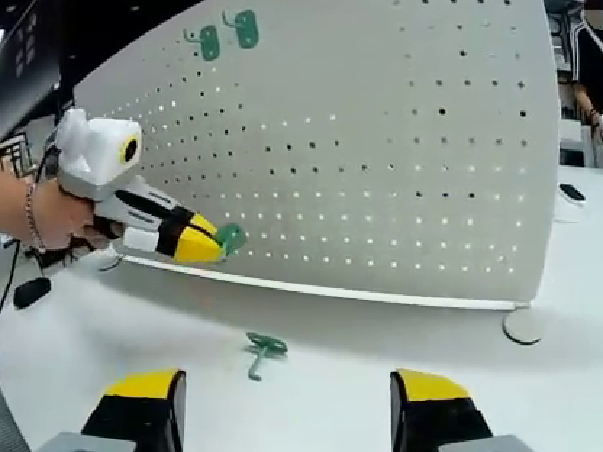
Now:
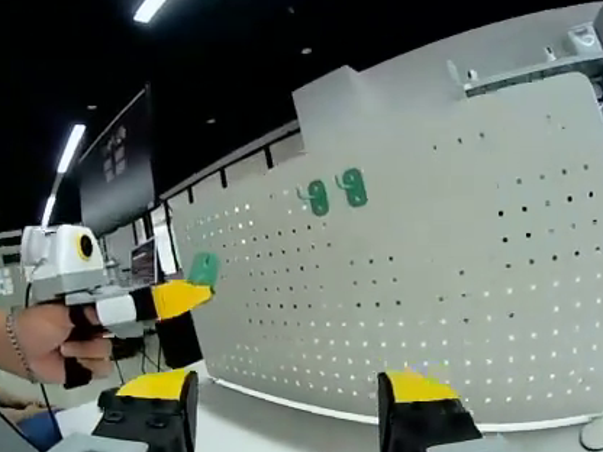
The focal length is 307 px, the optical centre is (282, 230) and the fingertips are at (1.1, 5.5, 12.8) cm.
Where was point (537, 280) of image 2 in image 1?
[457, 158]
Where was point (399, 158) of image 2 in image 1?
[297, 0]
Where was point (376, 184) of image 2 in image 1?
[270, 27]
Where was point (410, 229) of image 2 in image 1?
[306, 72]
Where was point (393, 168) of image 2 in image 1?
[292, 11]
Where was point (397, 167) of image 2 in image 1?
[295, 8]
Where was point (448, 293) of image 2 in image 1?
[361, 164]
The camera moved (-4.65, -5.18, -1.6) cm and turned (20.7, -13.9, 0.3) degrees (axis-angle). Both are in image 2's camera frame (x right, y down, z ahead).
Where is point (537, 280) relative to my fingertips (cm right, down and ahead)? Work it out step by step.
Match in image 1: (457, 158)
Lens distortion: too large to triangulate
Depth by eye ≈ 22.0 cm
Right of the camera ≈ 24.7 cm
Down from the camera ≈ 4.9 cm
Offset = (right, down, depth) - fingertips = (24.7, 4.9, 22.0) - (1.1, 5.5, 12.8) = (23.6, -0.6, 9.2) cm
Between the fingers? no
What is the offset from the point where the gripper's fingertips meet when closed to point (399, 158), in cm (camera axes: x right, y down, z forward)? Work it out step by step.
Match in image 1: (297, 0)
Lens distortion: too large to triangulate
Depth by eye ≈ 30.6 cm
Right of the camera ≈ 12.5 cm
Down from the camera ≈ -7.7 cm
Offset = (right, down, depth) - fingertips = (12.5, -7.7, 30.6) - (1.1, 5.5, 12.8) = (11.4, -13.2, 17.8) cm
Between the fingers? no
